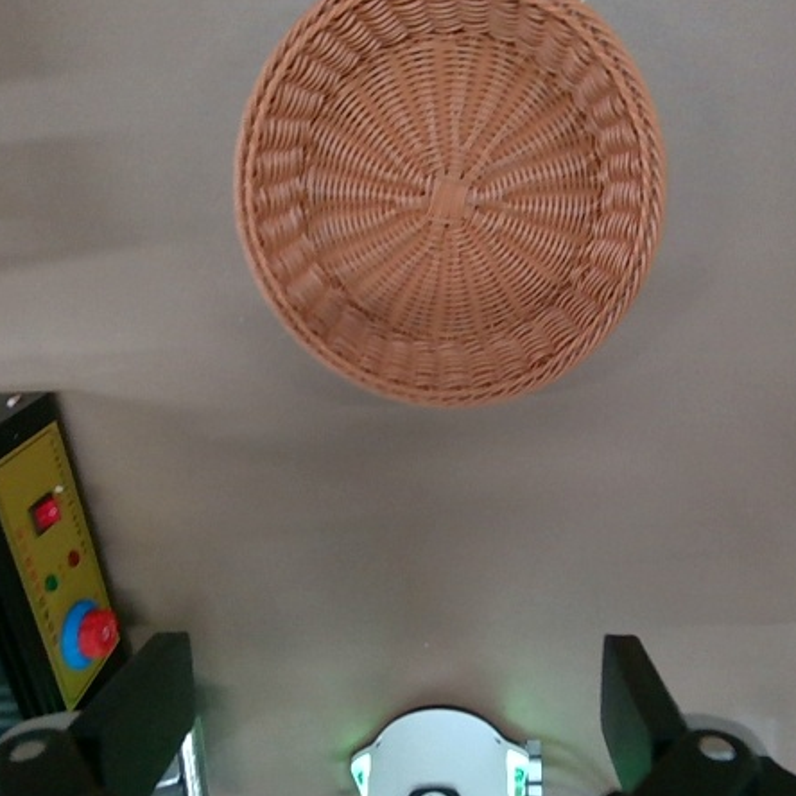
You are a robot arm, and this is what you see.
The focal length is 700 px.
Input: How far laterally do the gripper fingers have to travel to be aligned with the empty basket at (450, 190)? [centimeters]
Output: right by 1 centimetre
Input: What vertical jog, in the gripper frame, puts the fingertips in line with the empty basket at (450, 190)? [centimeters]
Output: up by 16 centimetres
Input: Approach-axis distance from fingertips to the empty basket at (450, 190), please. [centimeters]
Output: 38 centimetres
